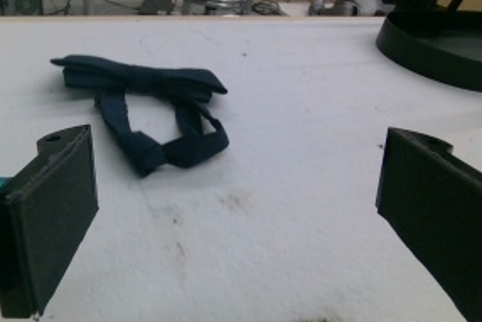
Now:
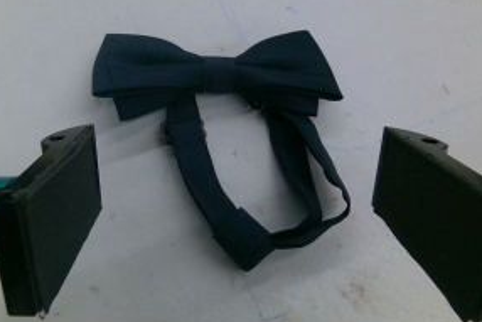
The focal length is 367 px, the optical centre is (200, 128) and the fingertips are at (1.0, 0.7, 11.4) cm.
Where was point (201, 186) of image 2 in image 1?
[117, 125]
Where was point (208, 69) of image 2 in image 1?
[134, 69]
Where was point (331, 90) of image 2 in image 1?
[219, 86]
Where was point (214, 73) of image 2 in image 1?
[139, 73]
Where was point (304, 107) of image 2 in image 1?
[200, 96]
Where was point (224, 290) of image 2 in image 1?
[122, 190]
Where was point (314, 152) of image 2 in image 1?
[204, 114]
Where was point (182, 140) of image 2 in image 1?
[109, 105]
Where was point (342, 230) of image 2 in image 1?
[225, 167]
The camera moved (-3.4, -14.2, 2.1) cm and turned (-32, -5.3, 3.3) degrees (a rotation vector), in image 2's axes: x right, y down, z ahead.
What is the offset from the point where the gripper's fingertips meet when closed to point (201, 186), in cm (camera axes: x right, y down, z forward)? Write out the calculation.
In image 1: (117, 125)
Lens distortion: small
With the camera's turn undone = (117, 125) rotated by (32, 5.3, -3.3) degrees = (135, -98)
Shift in y = -98 - 186 = -284 px
Pixels from centre = -98 - 128 = -226 px
Depth = (focal length * move down - pixels from centre * move ahead) / shift = (367 * (-14.2) - (-226) * 2.1) / (-284) = (-5211.4 - (-474.6)) / (-284) = -4736.8 / (-284) = 16.7 cm
Right of the camera = (x - centre x) * depth / focal length = (201 - 200) * 16.7 / 367 = 0.0 cm
Down from the camera = (y - centre y) * depth / focal length = (186 - 128) * 16.7 / 367 = 2.6 cm
Offset = (right, down, depth) - fingertips = (0.0, 2.6, 16.7) - (1.0, 0.7, 11.4) = (-1.0, 1.9, 5.3) cm
Between the fingers? no
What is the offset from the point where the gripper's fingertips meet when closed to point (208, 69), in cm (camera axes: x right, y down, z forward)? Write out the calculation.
In image 1: (134, 69)
Lens distortion: small
With the camera's turn undone = (134, 69) rotated by (32, 5.3, -3.3) degrees = (144, -184)
Shift in y = -184 - 69 = -253 px
Pixels from centre = -184 - 128 = -312 px
Depth = (focal length * move down - pixels from centre * move ahead) / shift = (367 * (-14.2) - (-312) * 2.1) / (-253) = (-5211.4 - (-655.2)) / (-253) = -4556.2 / (-253) = 18.0 cm
Right of the camera = (x - centre x) * depth / focal length = (208 - 200) * 18.0 / 367 = 0.4 cm
Down from the camera = (y - centre y) * depth / focal length = (69 - 128) * 18.0 / 367 = -2.9 cm
Offset = (right, down, depth) - fingertips = (0.4, -2.9, 18.0) - (1.0, 0.7, 11.4) = (-0.6, -3.6, 6.6) cm
Between the fingers? no
